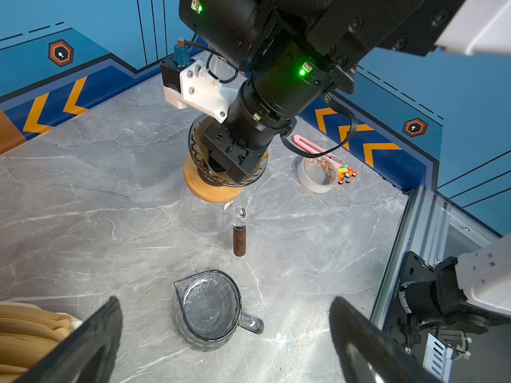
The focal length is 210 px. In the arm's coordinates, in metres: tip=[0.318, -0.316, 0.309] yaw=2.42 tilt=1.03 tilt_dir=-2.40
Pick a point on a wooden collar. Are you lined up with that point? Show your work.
Wooden collar: at (210, 192)
Spot straight below the gripper: (192, 325)
Offset right in the picture: about 0.010 m
Offset up in the picture: about 0.154 m
Picture right, in the arm's axes = (cos(yaw), sin(yaw)) = (cos(2.42), sin(2.42)) = (-0.751, 0.661)
Picture up, in the arm's axes = (-sin(yaw), cos(yaw)) = (-0.661, -0.751)
Move = offset right * picture right + offset up * picture up = 0.010 * (-0.751, 0.661) + 0.154 * (-0.661, -0.751) = (-0.109, -0.109) m
New position = tip + move = (0.318, -0.316) + (-0.109, -0.109) = (0.209, -0.425) m
Distance to move = sqrt((-0.109)^2 + (-0.109)^2) = 0.154 m
Lined up (within 0.02 m)? 0.154 >= 0.02, so no
